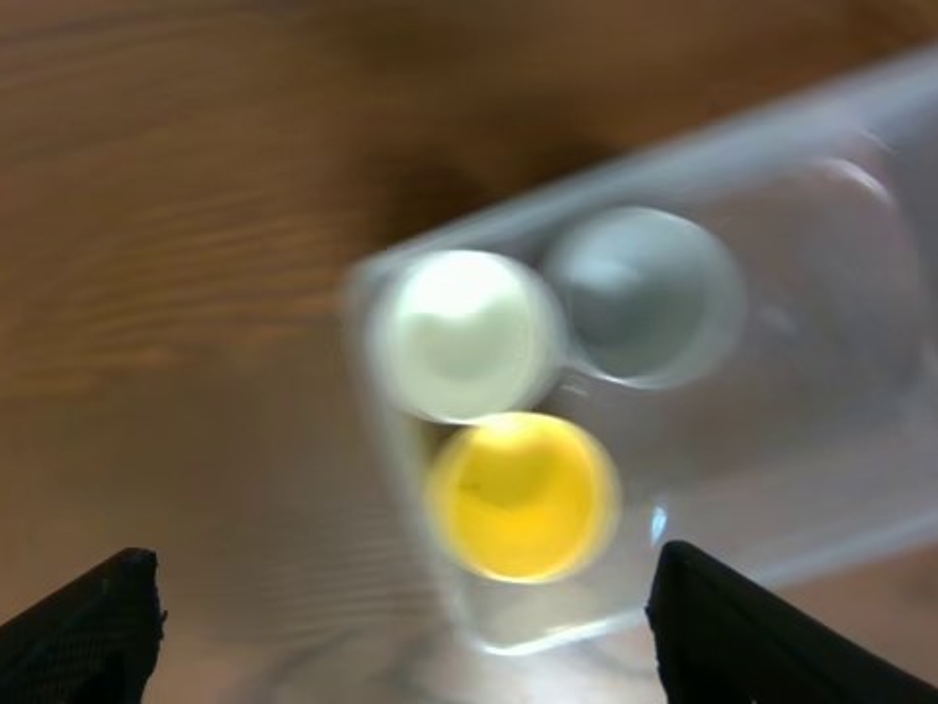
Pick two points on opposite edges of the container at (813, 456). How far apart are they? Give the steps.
Real span ≈ 26.1 cm
Opposite edges: (662, 147), (809, 576)
Span in pixels = √((809 − 662)² + (576 − 147)²) = 453 px
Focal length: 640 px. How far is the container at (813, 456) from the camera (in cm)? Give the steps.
Depth = focal length × real span ÷ span in pixels = 640 × 26.1 ÷ 453 = 36.9 cm
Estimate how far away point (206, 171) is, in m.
0.385
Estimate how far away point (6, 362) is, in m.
0.397
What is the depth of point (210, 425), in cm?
38.8
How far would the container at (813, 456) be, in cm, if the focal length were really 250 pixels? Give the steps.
Depth = focal length × real span ÷ span in pixels = 250 × 26.1 ÷ 453 = 14.4 cm
